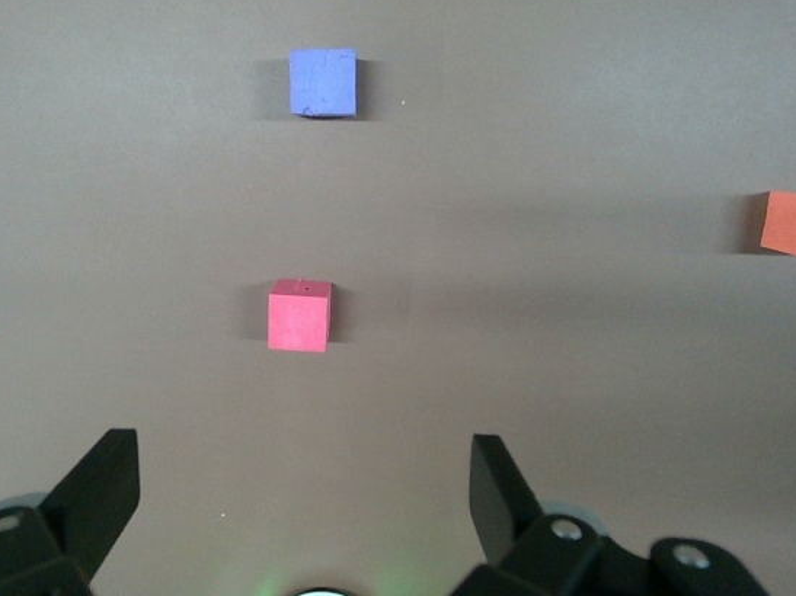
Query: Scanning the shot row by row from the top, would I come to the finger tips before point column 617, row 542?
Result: Yes.
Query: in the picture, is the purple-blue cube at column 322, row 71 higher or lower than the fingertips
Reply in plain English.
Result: In the picture, the purple-blue cube at column 322, row 71 appears higher than the fingertips.
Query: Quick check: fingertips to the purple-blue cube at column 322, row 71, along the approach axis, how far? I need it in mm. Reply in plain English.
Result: Approx. 379 mm.
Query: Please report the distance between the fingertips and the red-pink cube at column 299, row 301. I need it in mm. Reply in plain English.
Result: It's 408 mm.
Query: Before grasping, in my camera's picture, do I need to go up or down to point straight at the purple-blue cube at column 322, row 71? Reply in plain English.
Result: Head up to aim at the purple-blue cube at column 322, row 71.
